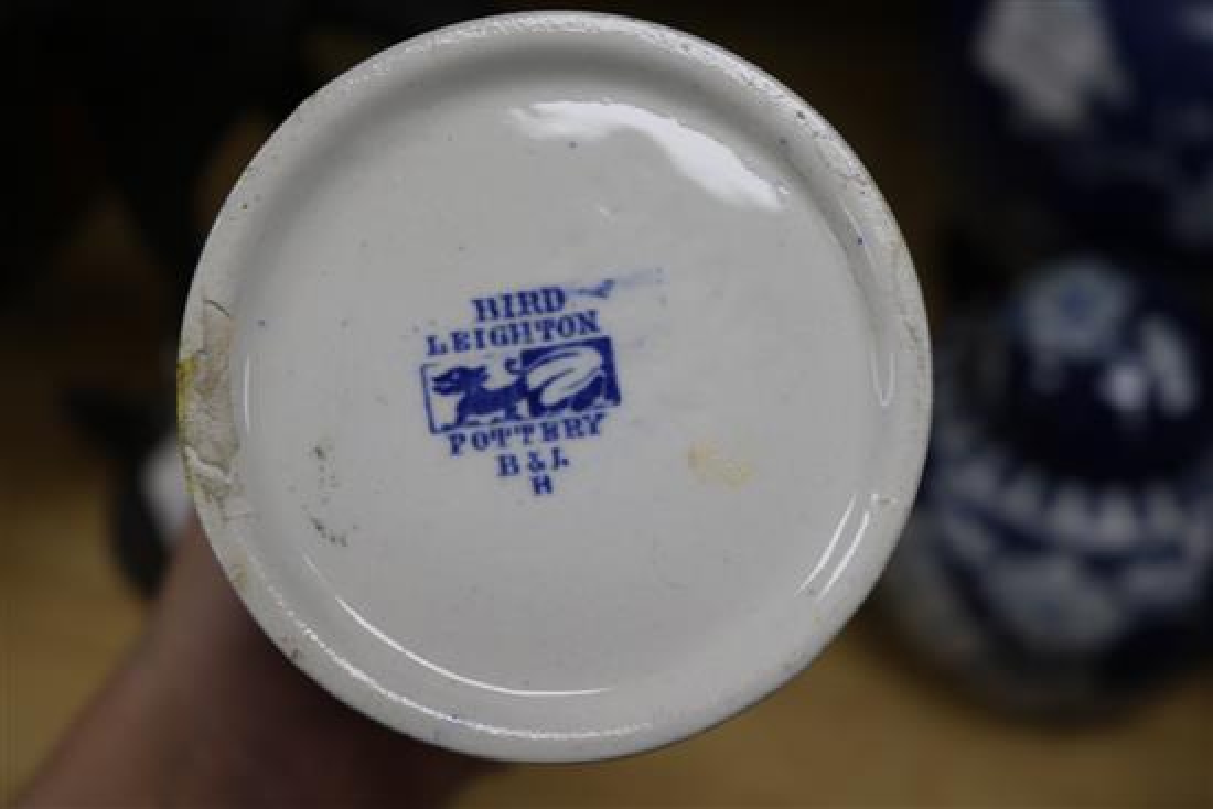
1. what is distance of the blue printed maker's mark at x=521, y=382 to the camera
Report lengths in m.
0.253 metres
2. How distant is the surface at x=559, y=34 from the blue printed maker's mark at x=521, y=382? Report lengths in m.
0.042 metres
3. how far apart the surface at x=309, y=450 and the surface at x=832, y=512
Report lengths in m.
0.063 metres
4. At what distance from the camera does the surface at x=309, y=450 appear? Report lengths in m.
0.253 metres
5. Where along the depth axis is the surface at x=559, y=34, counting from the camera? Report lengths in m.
0.253 metres
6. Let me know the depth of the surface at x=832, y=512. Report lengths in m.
0.252 metres
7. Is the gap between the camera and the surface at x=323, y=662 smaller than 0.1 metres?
No
